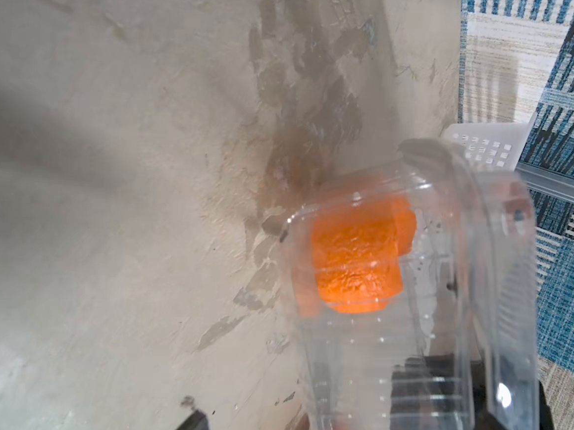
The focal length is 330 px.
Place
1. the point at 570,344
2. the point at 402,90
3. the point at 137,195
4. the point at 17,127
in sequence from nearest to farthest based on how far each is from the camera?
the point at 17,127 < the point at 137,195 < the point at 402,90 < the point at 570,344

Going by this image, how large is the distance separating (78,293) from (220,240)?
0.058m

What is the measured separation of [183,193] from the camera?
0.452 ft

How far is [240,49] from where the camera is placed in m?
0.134

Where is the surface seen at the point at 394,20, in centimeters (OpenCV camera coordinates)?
(7.4, -12.3, 22.3)

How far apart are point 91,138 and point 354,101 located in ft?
0.513

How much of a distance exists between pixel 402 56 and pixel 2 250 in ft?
0.836

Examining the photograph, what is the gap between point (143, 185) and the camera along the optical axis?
0.123 m

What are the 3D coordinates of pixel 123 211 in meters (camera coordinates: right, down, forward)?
(-0.052, -0.001, 0.121)

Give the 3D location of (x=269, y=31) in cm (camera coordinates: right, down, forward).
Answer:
(-0.6, -6.9, 14.2)

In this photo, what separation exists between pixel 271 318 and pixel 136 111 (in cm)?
16.0

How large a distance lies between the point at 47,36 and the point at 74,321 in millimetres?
80

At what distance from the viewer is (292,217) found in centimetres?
20.8

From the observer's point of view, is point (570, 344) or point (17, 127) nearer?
point (17, 127)

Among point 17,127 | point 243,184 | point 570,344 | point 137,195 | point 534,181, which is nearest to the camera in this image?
point 17,127

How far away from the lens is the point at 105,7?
9.8 centimetres

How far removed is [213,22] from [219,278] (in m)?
0.105

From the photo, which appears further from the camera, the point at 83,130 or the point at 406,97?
the point at 406,97

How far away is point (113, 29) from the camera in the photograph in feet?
0.330

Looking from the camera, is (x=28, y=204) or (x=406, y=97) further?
(x=406, y=97)

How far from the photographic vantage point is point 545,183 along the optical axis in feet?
1.901

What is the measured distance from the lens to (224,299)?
183 millimetres

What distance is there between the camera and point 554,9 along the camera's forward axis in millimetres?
316
